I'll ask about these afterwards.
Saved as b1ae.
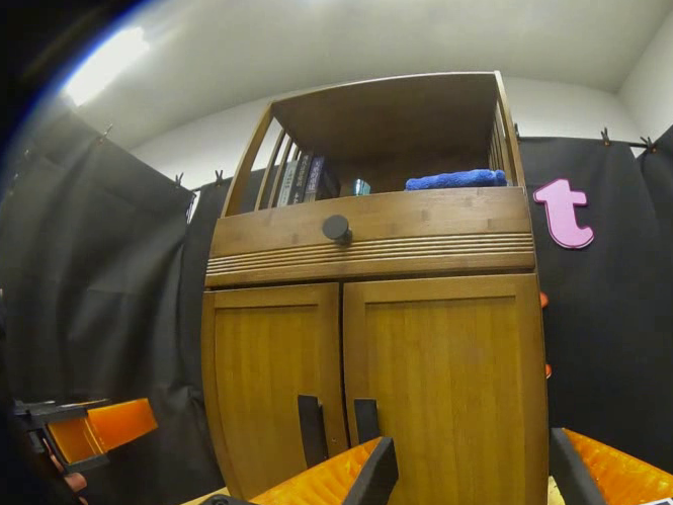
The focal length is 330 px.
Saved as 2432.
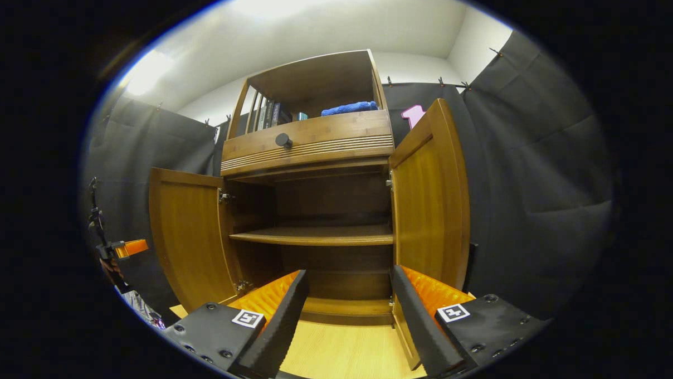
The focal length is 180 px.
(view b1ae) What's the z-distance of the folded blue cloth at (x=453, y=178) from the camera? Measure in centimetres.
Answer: around 56.2 centimetres
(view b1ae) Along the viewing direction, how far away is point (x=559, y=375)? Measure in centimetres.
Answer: around 79.7 centimetres
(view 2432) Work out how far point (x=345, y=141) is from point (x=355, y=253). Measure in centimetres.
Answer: around 60.5 centimetres
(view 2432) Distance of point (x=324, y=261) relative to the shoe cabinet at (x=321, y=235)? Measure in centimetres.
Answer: around 35.8 centimetres
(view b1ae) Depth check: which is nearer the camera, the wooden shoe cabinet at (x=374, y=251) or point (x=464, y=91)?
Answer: the wooden shoe cabinet at (x=374, y=251)
